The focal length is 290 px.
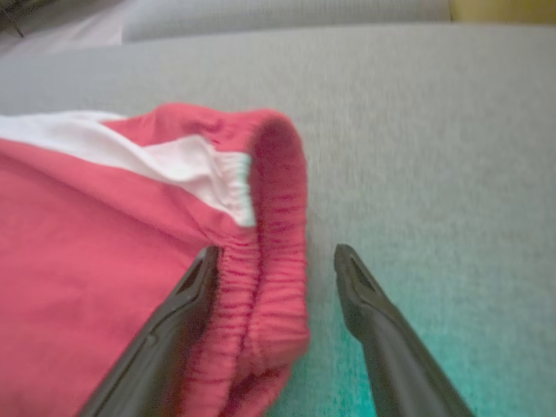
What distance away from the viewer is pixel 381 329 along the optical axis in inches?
2.78

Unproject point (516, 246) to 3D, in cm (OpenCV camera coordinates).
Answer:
(8.9, 1.4, 10.4)

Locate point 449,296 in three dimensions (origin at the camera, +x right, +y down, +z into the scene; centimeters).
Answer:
(6.0, 3.1, 9.7)

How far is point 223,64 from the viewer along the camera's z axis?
216 mm

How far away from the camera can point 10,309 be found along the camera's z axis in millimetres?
109

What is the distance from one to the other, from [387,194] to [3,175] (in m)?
0.206

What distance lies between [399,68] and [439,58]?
0.092ft

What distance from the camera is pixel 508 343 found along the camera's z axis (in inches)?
3.43

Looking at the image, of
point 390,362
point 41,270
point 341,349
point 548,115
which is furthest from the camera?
point 548,115

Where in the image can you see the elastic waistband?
[271,278]

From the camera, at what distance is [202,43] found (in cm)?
25.1

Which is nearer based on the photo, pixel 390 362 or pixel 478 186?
pixel 390 362

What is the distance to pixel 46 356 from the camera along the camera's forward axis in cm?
9.4

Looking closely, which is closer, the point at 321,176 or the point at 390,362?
the point at 390,362

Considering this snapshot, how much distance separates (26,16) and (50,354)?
2.734 m

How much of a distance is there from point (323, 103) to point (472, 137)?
0.077 metres

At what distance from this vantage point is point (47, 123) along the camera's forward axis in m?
0.169

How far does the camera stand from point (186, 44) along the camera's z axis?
0.254m
